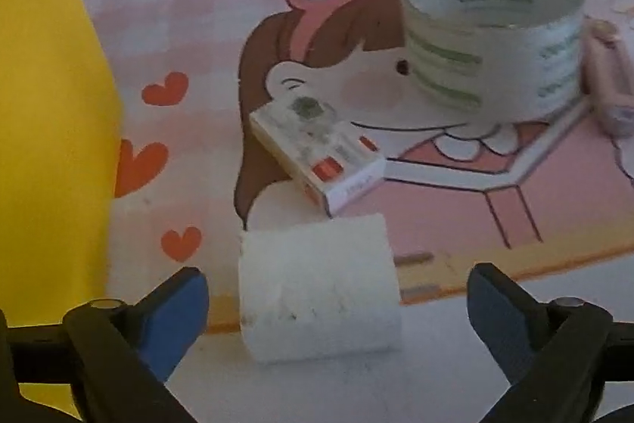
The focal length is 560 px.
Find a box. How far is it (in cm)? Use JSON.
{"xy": [328, 158], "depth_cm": 22.0}
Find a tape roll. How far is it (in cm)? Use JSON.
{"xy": [521, 59], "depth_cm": 20.9}
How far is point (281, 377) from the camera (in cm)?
17.8
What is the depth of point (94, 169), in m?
0.212
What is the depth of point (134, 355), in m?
0.079
